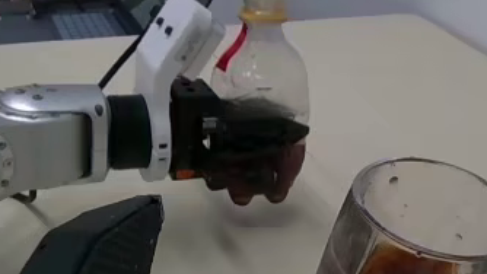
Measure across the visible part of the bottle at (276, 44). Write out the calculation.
Real span ≈ 6.5 cm
Opposite edges: (257, 106), (287, 10)
Span in pixels = √((287 - 257)² + (106 - 10)²) = 101 px
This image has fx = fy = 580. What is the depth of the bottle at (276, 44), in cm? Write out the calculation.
Distance = focal length · real span / span in pixels = 580 · 6.5 / 101 = 37.3 cm
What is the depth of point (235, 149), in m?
0.379
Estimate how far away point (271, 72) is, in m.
0.373
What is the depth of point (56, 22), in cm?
108.2
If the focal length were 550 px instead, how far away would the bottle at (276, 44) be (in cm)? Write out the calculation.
Distance = focal length · real span / span in pixels = 550 · 6.5 / 101 = 35.4 cm
